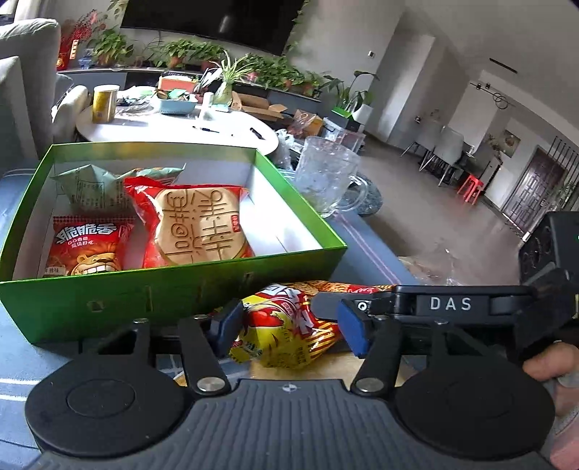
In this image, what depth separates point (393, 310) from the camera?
0.394 ft

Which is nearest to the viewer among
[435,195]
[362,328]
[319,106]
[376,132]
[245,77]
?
[362,328]

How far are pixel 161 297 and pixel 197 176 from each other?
0.693 ft

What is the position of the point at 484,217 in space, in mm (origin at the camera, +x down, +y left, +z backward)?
(-401, -3204, -3632)

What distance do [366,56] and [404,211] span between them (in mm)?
2123

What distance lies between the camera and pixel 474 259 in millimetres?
2118

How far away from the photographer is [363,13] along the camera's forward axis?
225.0 centimetres

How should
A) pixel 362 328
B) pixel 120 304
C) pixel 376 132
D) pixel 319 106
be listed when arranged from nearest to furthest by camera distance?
pixel 362 328, pixel 120 304, pixel 319 106, pixel 376 132

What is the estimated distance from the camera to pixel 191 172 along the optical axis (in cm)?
32.3

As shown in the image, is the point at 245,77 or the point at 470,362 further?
the point at 245,77

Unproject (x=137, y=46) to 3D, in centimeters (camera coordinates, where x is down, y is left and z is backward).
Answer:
(-160.2, 125.3, -153.2)

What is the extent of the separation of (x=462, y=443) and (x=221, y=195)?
0.22m

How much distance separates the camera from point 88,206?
0.629 ft

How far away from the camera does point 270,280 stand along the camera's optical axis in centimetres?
20.7

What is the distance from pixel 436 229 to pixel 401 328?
2.54 m

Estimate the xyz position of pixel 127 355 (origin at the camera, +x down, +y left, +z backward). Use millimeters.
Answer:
(33, 48, -64)

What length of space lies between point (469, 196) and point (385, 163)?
1.88m

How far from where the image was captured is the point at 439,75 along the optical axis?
3445 mm

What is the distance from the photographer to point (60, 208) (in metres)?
0.20

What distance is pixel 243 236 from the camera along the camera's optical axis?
21.7 cm

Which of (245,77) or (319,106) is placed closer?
(245,77)

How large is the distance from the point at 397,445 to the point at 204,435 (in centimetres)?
3.9

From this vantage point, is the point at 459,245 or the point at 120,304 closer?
the point at 120,304
